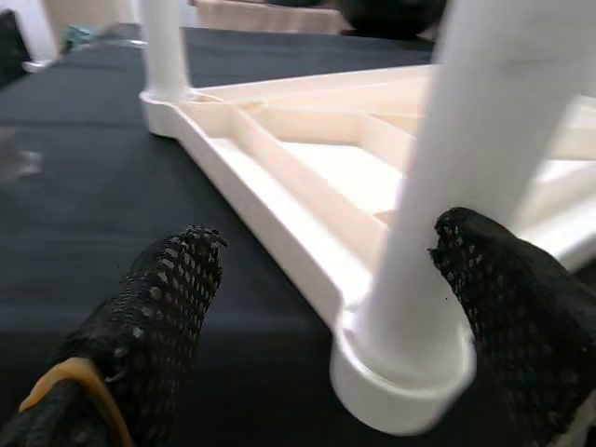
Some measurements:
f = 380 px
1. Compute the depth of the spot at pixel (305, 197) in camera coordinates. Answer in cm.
23.4 cm
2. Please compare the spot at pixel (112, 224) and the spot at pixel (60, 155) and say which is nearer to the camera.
the spot at pixel (112, 224)
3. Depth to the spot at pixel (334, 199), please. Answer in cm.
21.3 cm
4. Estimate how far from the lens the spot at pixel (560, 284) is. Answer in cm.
6.5 cm
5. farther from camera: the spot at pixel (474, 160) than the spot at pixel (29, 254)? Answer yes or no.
no
